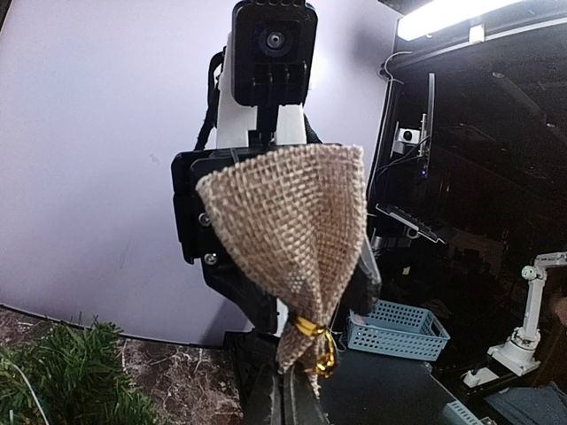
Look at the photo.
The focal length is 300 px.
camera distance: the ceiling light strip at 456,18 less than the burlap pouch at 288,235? Nope
